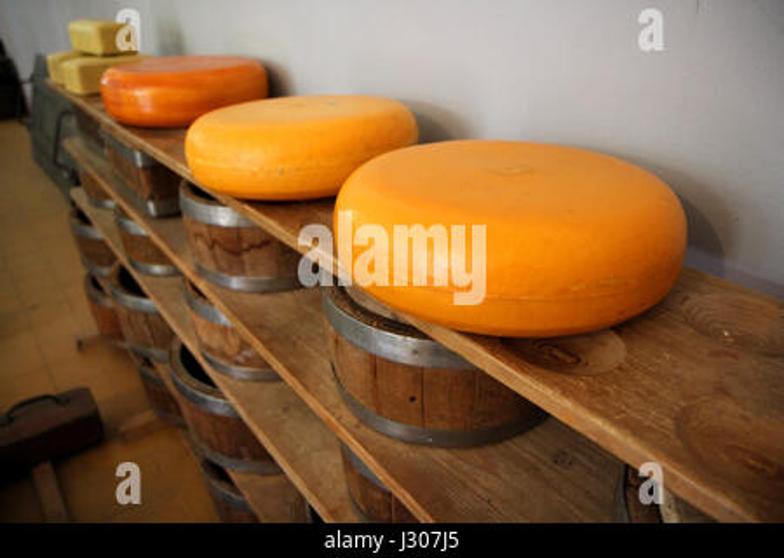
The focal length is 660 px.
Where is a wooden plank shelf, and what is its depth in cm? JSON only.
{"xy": [406, 468], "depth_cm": 92.1}
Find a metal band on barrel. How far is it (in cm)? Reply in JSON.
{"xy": [431, 433], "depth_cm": 91.9}
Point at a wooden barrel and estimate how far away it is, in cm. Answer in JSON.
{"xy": [417, 382], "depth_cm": 87.3}
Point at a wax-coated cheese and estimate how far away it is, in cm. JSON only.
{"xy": [530, 234], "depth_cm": 63.7}
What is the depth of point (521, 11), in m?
0.967
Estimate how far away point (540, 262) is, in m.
0.631
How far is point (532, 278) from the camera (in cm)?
63.5
